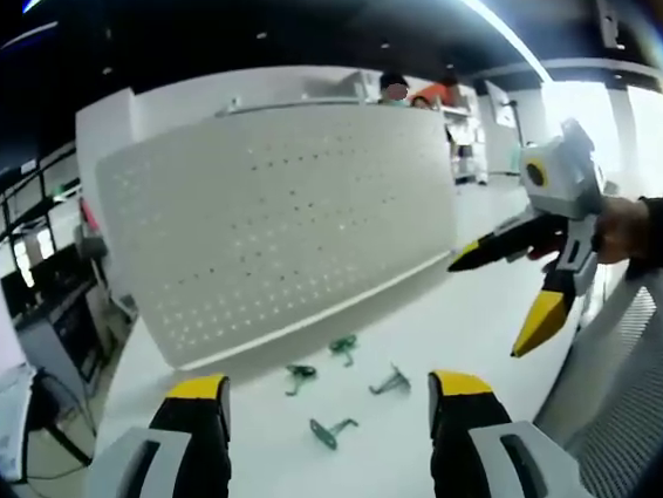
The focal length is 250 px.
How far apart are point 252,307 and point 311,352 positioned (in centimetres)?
11.9

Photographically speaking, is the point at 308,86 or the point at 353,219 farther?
the point at 308,86

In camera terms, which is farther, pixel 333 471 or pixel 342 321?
pixel 342 321

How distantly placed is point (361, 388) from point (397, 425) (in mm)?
75

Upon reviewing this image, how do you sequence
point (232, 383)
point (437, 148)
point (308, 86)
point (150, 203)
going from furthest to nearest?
point (308, 86), point (437, 148), point (232, 383), point (150, 203)

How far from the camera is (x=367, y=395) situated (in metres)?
0.26

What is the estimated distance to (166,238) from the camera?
30.2 centimetres

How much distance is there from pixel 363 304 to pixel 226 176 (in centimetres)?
33.4

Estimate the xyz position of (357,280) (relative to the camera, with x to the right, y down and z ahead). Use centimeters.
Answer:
(5.1, 6.1, 47.9)

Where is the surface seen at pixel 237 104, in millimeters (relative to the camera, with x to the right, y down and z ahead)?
(-838, -1313, 1865)

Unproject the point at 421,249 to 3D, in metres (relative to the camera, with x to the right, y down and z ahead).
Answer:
(0.208, -0.001, 0.552)

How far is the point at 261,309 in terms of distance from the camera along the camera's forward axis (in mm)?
394

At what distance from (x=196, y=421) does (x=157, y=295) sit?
32.6 centimetres

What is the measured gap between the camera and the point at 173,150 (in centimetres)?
28.2

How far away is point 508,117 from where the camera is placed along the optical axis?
154.4 centimetres

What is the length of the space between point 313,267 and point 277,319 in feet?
0.36

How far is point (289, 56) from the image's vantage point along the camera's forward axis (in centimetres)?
225.1

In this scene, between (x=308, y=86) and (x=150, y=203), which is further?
(x=308, y=86)

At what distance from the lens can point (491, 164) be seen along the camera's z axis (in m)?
4.03

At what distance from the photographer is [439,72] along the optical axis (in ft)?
10.27

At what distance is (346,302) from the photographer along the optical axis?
0.47m

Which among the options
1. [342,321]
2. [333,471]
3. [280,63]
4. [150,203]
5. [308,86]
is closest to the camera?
[333,471]

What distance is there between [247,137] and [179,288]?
9.79 inches
